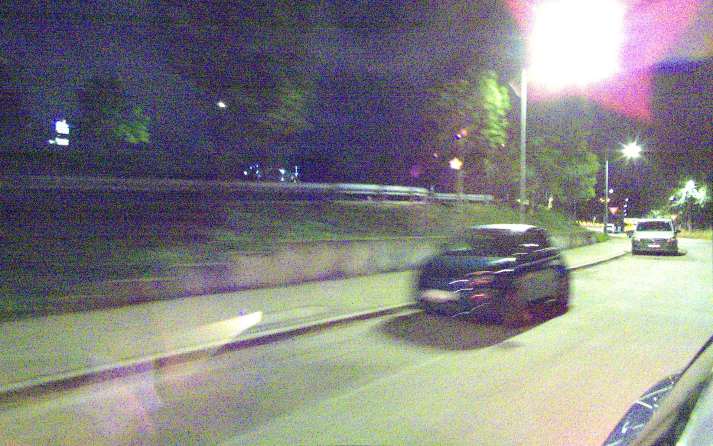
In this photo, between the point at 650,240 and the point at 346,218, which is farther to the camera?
the point at 650,240

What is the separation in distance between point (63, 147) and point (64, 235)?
1262 cm

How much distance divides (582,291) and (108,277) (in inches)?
374

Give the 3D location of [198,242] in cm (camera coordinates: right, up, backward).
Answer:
(-317, -48, -763)

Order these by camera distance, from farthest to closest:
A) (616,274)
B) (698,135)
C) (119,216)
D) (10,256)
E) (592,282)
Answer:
(698,135)
(616,274)
(592,282)
(119,216)
(10,256)

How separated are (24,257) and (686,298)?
40.7 feet

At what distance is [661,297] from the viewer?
766 cm

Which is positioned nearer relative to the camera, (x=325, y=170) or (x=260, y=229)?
(x=260, y=229)

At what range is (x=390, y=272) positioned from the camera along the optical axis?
9.76 m

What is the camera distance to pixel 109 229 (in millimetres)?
7571

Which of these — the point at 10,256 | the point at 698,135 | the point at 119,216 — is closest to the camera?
the point at 10,256

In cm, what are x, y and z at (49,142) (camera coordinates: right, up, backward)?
(-1355, 327, -1650)

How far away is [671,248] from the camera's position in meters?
18.6

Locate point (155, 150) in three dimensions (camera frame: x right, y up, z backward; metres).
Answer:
(-9.50, 3.17, -17.85)

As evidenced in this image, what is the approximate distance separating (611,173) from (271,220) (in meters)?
39.3

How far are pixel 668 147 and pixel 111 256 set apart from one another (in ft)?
250

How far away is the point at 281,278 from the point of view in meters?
7.82

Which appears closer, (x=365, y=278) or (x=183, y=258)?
(x=183, y=258)

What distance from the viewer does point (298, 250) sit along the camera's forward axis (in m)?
8.09

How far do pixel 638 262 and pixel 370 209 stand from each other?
11.3 m

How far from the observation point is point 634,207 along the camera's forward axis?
35770 mm

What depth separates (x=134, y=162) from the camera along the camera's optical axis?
688 inches

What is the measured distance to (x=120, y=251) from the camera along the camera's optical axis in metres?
6.84
